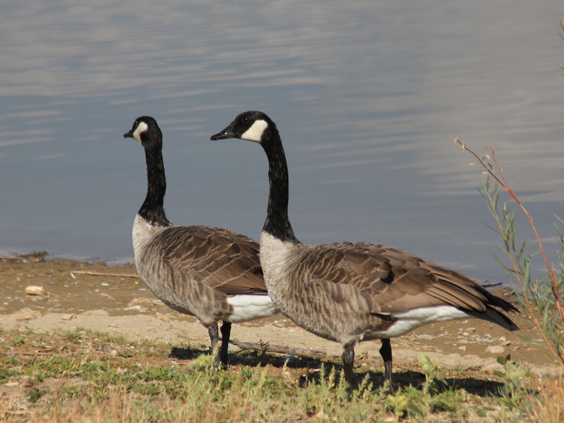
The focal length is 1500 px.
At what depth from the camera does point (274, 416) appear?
32.9 feet

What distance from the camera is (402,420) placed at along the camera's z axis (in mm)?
10514

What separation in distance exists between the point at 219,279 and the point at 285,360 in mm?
1406

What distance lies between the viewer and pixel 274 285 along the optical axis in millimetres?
13117

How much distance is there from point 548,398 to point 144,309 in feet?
33.1

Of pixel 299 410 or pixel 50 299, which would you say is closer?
pixel 299 410

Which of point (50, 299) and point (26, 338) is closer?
point (26, 338)

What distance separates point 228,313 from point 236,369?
0.62 meters

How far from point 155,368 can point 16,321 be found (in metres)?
5.32

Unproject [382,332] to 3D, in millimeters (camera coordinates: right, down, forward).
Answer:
(800, 966, 11944)

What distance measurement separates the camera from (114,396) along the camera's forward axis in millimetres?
10140

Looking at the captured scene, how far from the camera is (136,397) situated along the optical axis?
36.0ft

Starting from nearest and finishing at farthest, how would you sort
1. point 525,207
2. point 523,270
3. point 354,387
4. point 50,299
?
point 523,270, point 354,387, point 50,299, point 525,207

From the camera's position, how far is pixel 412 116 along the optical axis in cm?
3443

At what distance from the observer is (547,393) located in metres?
10.6

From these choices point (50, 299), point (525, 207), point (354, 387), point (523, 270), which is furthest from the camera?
point (525, 207)

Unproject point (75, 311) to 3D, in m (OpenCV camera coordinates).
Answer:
(-2.57, 1.24, 18.64)

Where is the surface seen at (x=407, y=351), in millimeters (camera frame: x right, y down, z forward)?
(1358, 1514, 16182)

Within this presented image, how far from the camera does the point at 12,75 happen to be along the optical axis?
52683 mm

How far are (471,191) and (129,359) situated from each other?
507 inches

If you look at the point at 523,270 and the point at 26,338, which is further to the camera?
the point at 26,338

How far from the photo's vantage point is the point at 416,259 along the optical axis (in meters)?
12.1

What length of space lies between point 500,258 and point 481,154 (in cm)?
547
